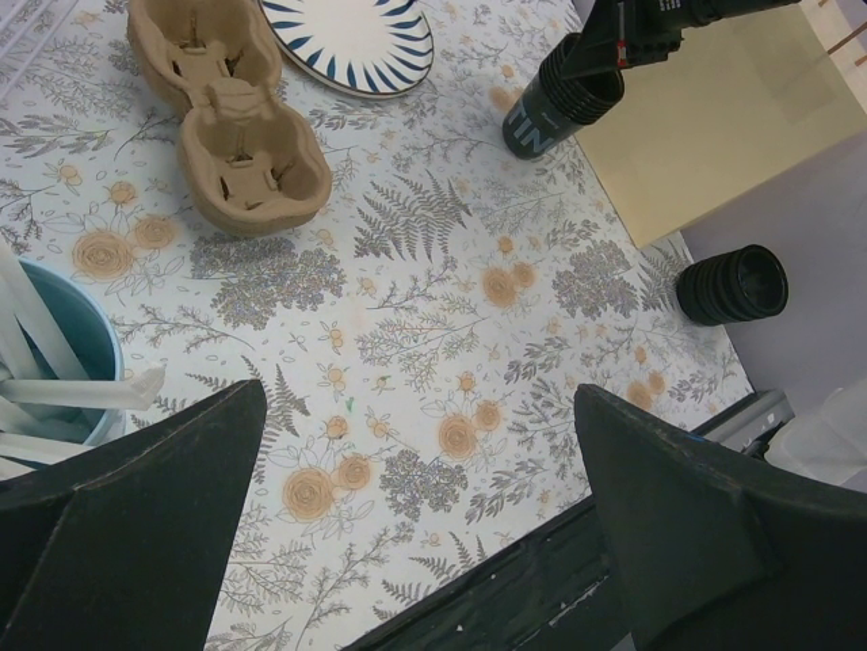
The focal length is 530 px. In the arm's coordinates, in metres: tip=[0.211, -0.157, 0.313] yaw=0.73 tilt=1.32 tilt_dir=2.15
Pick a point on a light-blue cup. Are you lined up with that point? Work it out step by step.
Light-blue cup: at (88, 331)
Spot straight below the gripper: (223, 491)
Offset right in the image ~ -0.098 m
Offset up in the image ~ 0.060 m
Image right, in the arm's axes = (cos(yaw), sin(yaw)) = (cos(0.73), sin(0.73)) = (0.745, 0.667)
Image up, in the arm's axes = (-sin(yaw), cos(yaw)) = (-0.667, 0.745)
Move = offset right * image right + offset up * image up = -0.098 * (0.745, 0.667) + 0.060 * (-0.667, 0.745) = (-0.113, -0.021) m
Target = tip + move = (0.211, -0.157) + (-0.113, -0.021) = (0.098, -0.178) m
Length of the move = sqrt((-0.113)**2 + (-0.021)**2) = 0.115 m
Lined up (within 0.02 m)? 0.115 >= 0.02, so no
